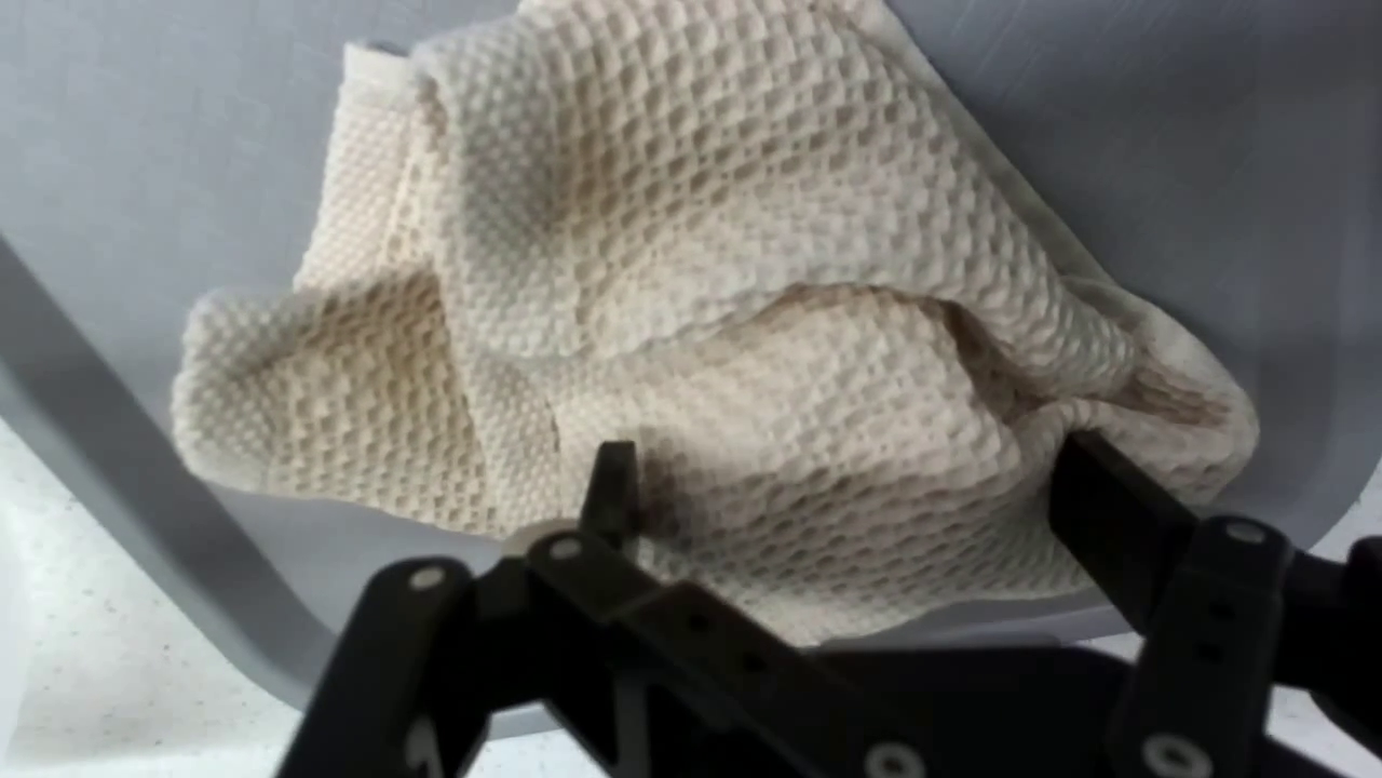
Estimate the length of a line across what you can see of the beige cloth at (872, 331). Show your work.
Physical span ≈ 19.9 cm
Endpoints: (325, 180), (1257, 438)
Apparent span = √((1257 − 325)² + (438 − 180)²) = 967 px
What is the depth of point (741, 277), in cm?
13.6
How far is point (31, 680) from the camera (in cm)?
27.2
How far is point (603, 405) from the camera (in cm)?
15.6
